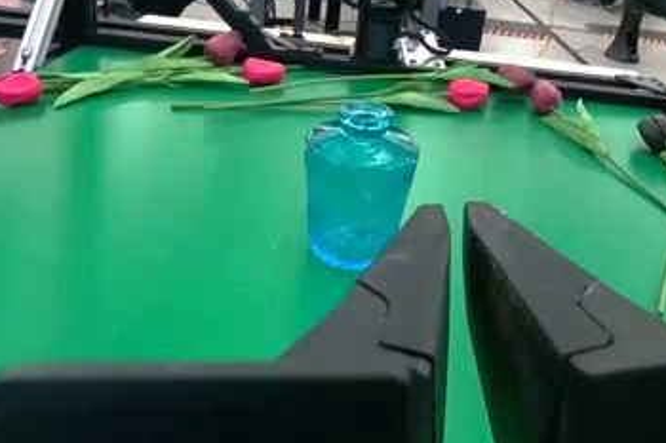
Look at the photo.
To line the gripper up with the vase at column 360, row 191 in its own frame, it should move 25 mm left and 104 mm down.
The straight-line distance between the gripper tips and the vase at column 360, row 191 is 253 mm.
